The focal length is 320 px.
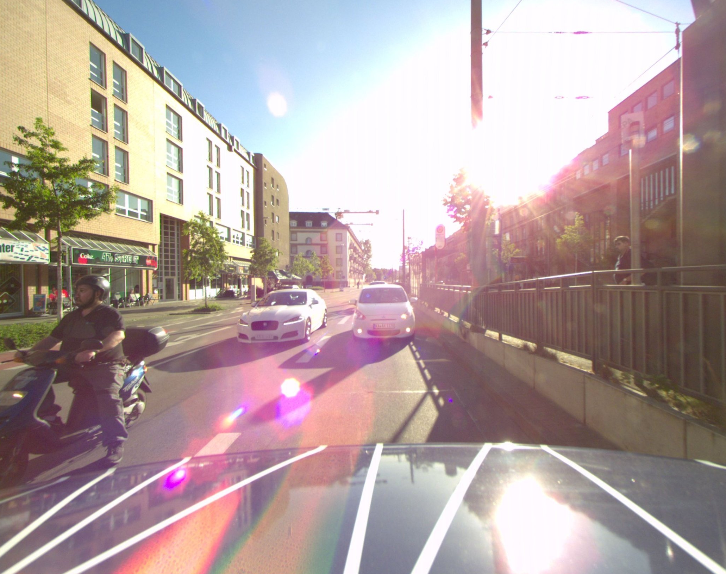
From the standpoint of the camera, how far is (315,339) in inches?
394

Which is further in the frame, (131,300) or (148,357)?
(131,300)

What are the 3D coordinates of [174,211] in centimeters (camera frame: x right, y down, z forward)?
(-1565, -625, 2767)

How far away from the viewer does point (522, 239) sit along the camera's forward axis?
2352 inches

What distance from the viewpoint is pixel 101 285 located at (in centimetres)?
2448

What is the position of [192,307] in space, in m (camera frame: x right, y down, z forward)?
(-12.39, 1.52, 24.18)

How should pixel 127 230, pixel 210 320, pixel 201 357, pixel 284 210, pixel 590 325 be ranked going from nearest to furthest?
1. pixel 590 325
2. pixel 201 357
3. pixel 210 320
4. pixel 127 230
5. pixel 284 210

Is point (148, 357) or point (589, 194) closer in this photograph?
point (148, 357)

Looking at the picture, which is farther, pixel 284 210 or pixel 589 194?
pixel 284 210

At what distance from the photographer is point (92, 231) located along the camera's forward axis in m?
20.2

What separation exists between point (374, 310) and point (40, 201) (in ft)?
36.5

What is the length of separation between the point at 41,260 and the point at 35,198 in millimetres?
8729

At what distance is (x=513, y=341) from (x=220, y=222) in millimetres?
35877

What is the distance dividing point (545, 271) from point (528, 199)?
1458 cm

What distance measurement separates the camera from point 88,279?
21.0m

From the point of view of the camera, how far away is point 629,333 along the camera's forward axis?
2.47 meters

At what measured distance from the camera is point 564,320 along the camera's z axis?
338cm

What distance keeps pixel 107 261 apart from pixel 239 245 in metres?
19.6

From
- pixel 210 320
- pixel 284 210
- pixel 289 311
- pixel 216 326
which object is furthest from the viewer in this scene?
pixel 284 210

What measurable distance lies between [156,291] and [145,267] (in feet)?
14.2

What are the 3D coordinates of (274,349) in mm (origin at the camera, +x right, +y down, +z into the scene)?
(-2298, 1639, 8573)

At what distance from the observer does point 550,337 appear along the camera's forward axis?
145 inches

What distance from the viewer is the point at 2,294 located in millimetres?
16489
